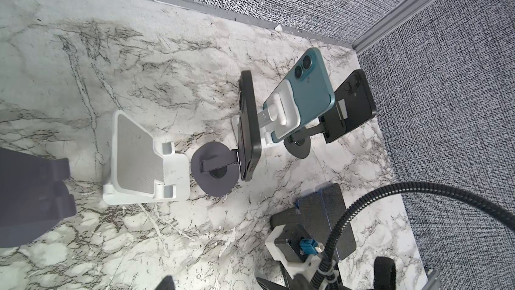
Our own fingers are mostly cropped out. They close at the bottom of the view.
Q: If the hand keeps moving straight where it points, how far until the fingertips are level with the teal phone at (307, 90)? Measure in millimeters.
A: 206 mm
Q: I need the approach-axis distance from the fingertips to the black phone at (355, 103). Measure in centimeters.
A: 26.0 cm
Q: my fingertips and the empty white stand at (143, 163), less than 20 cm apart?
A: Yes
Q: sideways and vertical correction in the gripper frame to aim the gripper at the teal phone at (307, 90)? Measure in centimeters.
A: Right: 9.8 cm, up: 5.7 cm
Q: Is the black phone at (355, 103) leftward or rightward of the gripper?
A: Right
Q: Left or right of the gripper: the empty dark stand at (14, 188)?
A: Left
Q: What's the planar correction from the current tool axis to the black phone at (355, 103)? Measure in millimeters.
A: Right: 193 mm, up: 33 mm
